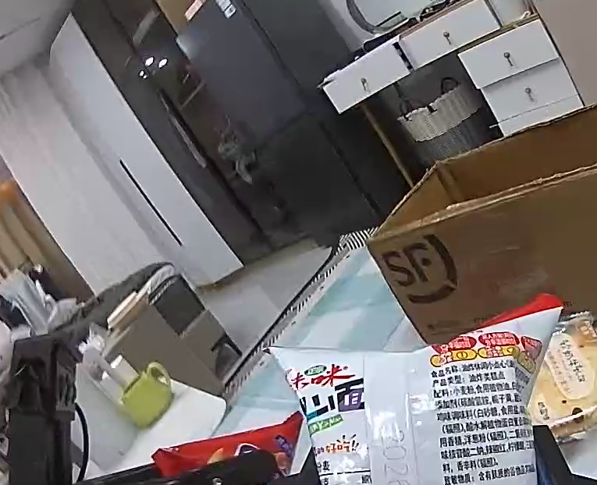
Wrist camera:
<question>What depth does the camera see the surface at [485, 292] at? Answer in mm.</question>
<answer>343</answer>
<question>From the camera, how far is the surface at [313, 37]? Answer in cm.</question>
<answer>260.0</answer>
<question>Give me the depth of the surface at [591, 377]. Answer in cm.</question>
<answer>23.7</answer>
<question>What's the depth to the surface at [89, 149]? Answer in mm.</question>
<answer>4046</answer>
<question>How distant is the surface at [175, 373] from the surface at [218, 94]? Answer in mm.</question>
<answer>1790</answer>
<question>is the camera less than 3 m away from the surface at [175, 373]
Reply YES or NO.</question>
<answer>YES</answer>
